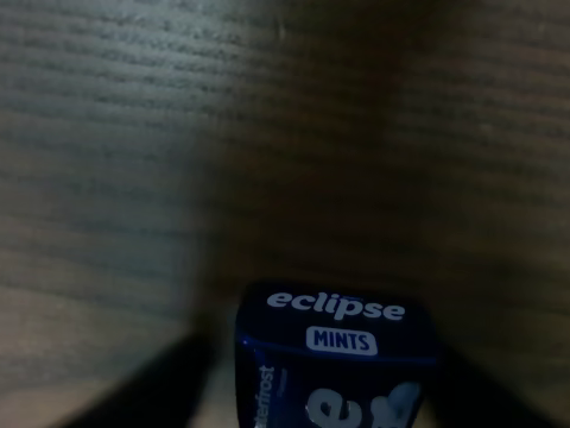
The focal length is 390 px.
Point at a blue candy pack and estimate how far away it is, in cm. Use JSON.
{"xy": [336, 348], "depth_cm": 7.0}
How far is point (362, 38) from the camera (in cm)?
7.2
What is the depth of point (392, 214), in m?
0.085
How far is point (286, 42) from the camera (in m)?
0.072
